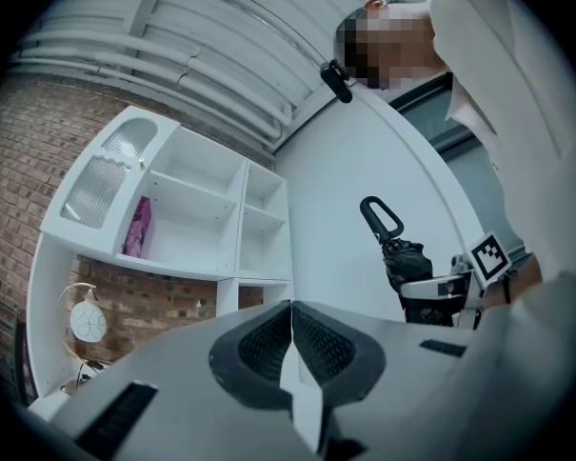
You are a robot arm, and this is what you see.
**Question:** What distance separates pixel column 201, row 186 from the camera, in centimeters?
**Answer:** 77.5 centimetres.

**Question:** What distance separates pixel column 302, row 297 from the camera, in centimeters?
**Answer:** 85.9 centimetres.

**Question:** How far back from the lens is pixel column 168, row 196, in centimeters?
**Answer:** 48.0 centimetres.

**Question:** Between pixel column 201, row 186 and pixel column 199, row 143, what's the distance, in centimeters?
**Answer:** 26.1 centimetres.

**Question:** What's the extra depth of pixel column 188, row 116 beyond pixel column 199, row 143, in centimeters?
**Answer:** 30.7 centimetres.

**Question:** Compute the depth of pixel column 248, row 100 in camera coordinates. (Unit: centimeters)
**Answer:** 87.1 centimetres.

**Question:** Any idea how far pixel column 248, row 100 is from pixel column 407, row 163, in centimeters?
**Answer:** 118.3 centimetres.

